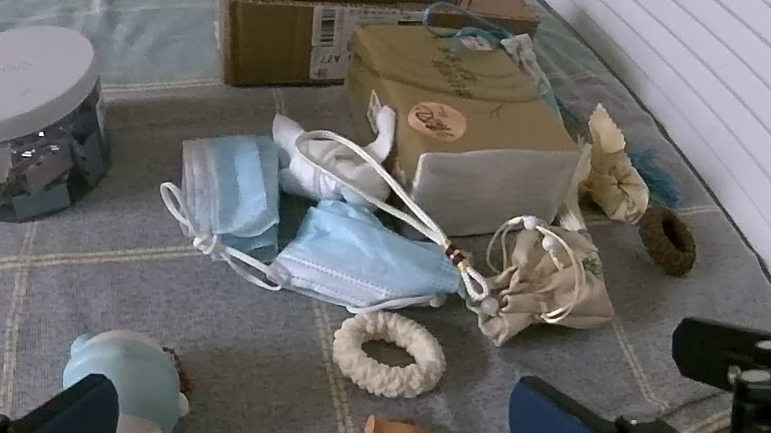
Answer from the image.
1. Two claims: the light blue face mask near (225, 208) is to the left of the white-lidded jar, or the light blue face mask is to the right of the white-lidded jar, from the camera's view. Which direction appears in the true claim: left or right?
1) right
2) left
1
2. If someone said the white-lidded jar is to the right of the light blue face mask in this photo, would they be right?
1) no
2) yes
1
3. Sorting the light blue face mask and the white-lidded jar by pixel row counted from the top, largest first, which ends up first in the list: the white-lidded jar or the light blue face mask?
1) the white-lidded jar
2) the light blue face mask
2
